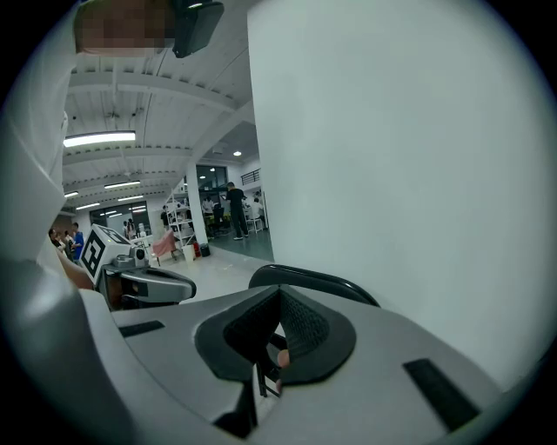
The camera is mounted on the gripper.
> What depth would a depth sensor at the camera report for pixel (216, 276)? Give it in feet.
7.3
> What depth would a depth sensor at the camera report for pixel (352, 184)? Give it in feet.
0.8
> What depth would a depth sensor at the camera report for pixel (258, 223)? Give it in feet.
14.6
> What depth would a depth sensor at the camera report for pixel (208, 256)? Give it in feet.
10.8
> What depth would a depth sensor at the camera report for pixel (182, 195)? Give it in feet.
10.8
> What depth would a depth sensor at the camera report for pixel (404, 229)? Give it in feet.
0.6
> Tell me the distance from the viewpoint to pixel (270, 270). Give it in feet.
1.3
